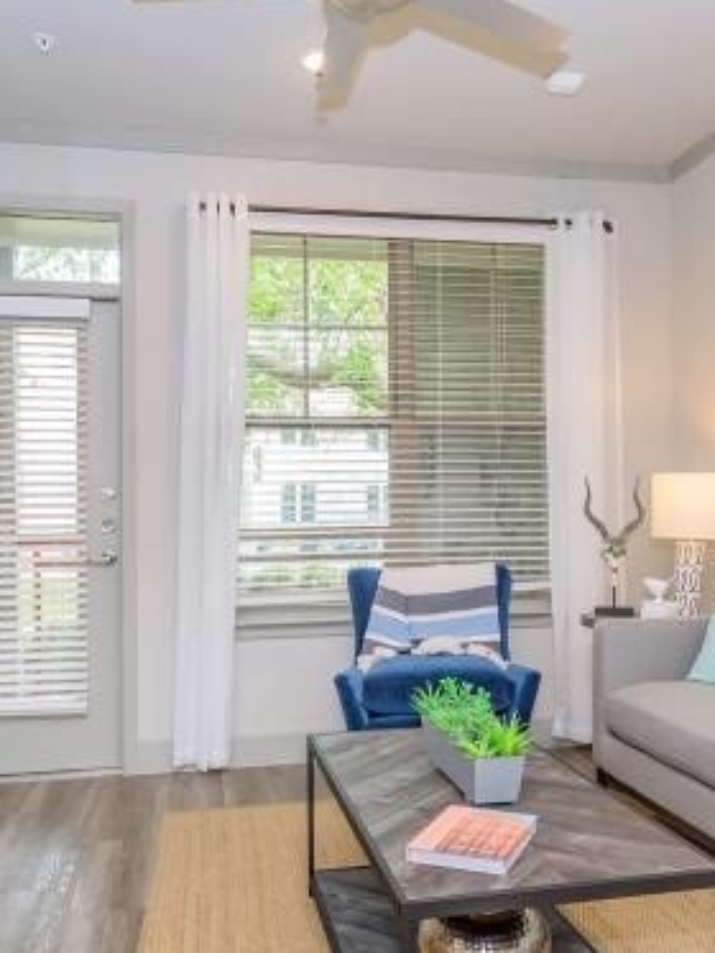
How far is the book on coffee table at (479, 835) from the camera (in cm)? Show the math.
Endpoints: (418, 831), (528, 846)
Actual size ≈ 20.1 cm
Size in pixels = √((528 − 418)² + (846 − 831)²) = 111 px
Focal length ≈ 990 px
Depth = focal length × actual size / size in pixels = 990 × 20.1 / 111 = 179.3 cm
